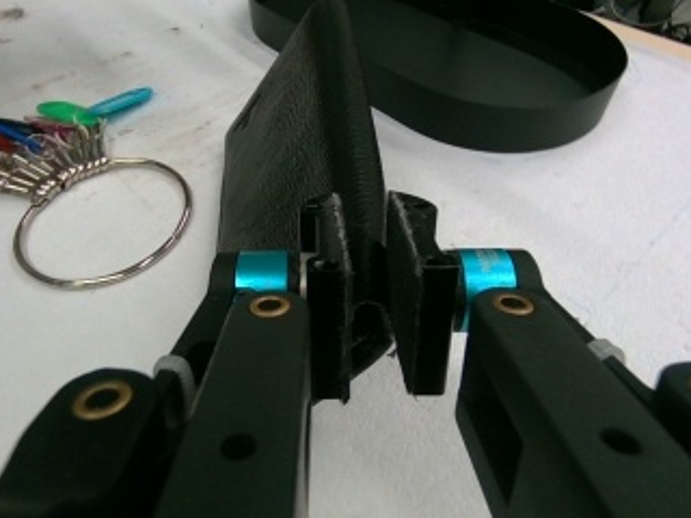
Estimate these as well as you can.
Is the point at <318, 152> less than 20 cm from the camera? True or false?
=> True.
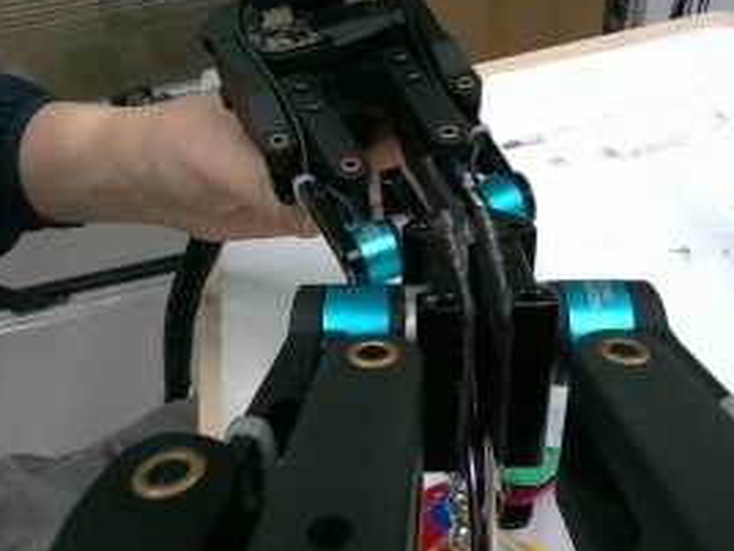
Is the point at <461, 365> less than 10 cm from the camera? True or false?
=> True.
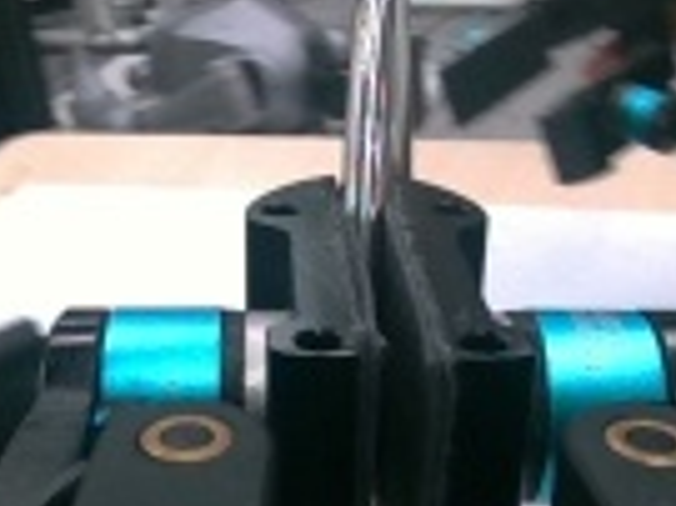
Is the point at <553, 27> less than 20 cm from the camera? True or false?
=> False.
